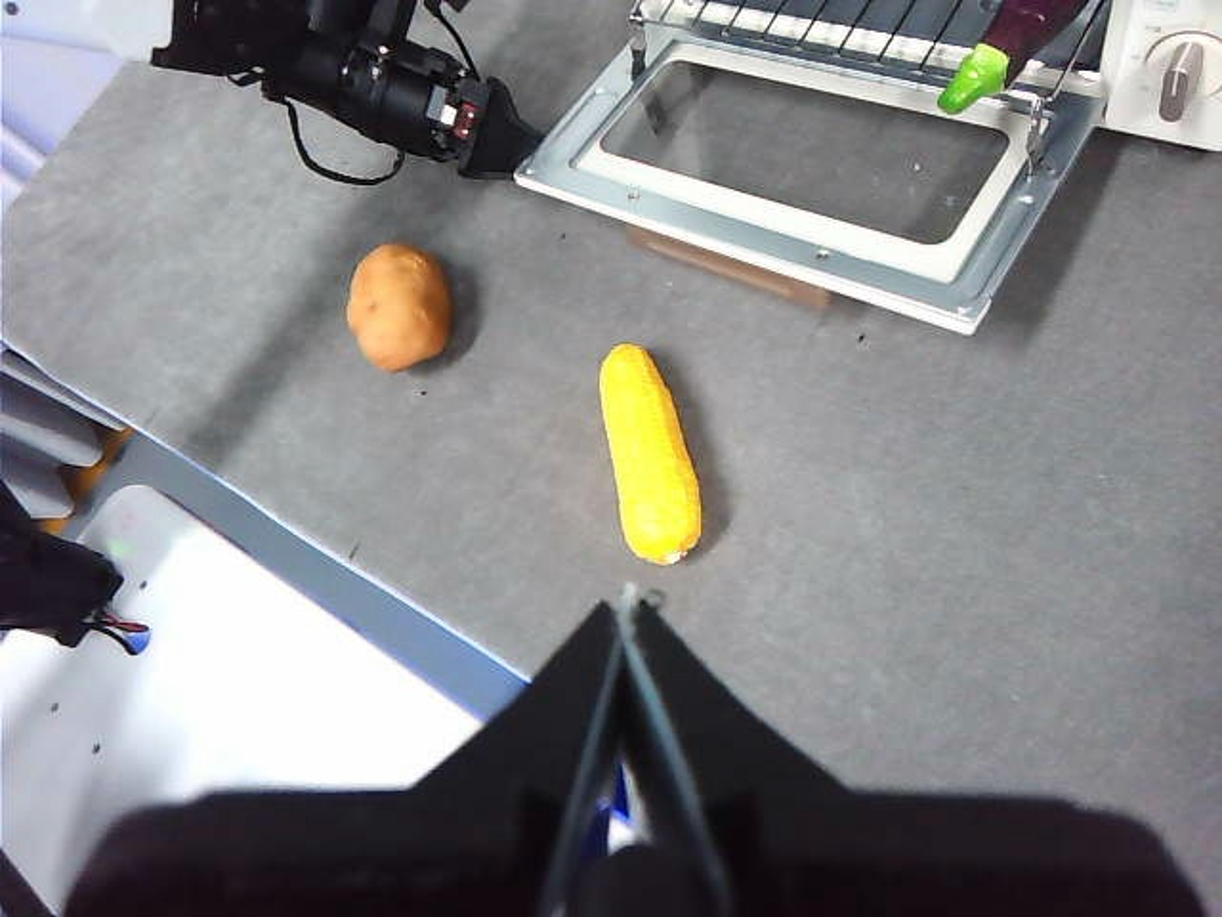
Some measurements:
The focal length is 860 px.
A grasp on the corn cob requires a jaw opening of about 4 cm.
